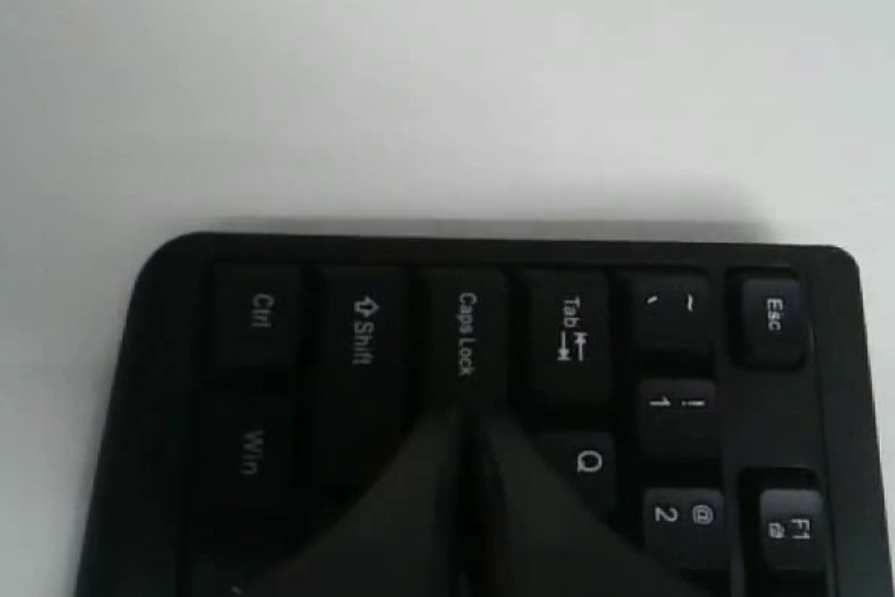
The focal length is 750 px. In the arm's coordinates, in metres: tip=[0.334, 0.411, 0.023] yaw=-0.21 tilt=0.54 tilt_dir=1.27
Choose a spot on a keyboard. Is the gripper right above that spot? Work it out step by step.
Keyboard: pixel (474, 347)
Going straight down, the gripper lands at: (452, 480)
Offset right in the picture ≈ 0.003 m
Offset up in the picture ≈ 0.025 m
Picture right, in the arm's axes = (cos(yaw), sin(yaw)) = (cos(-0.21), sin(-0.21)) = (0.978, -0.208)
Picture up, in the arm's axes = (-sin(yaw), cos(yaw)) = (0.208, 0.978)
Move = offset right * picture right + offset up * picture up = 0.003 * (0.978, -0.208) + 0.025 * (0.208, 0.978) = (0.008, 0.024) m
Goal = tip + move = (0.334, 0.411) + (0.008, 0.024) = (0.342, 0.435) m
Distance to move = sqrt(0.008^2 + 0.024^2) = 0.025 m
Lined up (within 0.02 m)? 0.025 >= 0.02, so no
